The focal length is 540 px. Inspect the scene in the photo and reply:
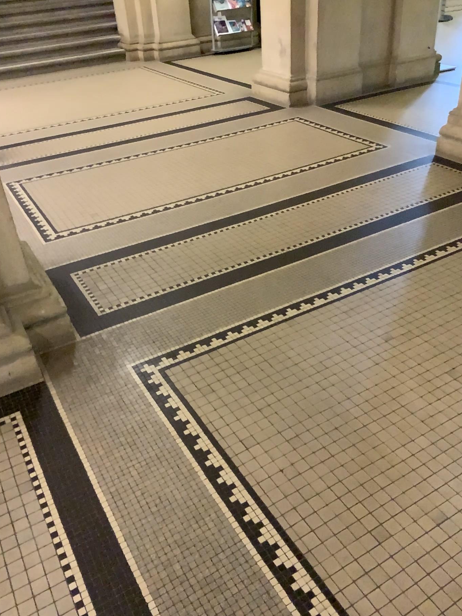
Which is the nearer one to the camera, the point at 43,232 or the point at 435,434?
the point at 435,434

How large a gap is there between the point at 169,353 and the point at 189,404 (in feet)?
1.06

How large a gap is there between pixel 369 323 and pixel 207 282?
0.84 meters

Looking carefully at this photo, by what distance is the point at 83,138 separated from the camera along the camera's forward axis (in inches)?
191

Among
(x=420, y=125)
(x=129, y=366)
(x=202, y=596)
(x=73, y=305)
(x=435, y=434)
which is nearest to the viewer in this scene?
(x=202, y=596)

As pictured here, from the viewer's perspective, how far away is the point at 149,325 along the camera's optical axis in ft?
8.04

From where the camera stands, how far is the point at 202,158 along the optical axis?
434 centimetres

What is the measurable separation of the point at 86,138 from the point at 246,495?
406 centimetres

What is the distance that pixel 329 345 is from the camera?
2.25 metres

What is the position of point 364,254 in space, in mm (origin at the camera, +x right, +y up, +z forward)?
(717, 284, 2901)

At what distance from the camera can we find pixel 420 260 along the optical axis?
110 inches

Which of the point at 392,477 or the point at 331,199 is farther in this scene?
the point at 331,199

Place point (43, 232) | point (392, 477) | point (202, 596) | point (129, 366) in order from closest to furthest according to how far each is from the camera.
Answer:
point (202, 596), point (392, 477), point (129, 366), point (43, 232)

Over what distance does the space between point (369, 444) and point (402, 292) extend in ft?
3.23

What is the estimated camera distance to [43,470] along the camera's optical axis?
1.79 meters

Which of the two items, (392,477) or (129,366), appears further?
(129,366)

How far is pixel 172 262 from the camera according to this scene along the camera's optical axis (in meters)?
2.94

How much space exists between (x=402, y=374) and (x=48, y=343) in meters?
1.45

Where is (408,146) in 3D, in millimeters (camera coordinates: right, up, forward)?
(1407, 1288, 4297)

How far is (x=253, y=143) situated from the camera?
4.59 metres

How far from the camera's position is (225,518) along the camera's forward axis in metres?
1.60

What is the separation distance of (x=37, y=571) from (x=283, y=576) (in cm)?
67

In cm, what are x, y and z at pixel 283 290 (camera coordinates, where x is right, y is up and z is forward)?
(26, 9, 264)
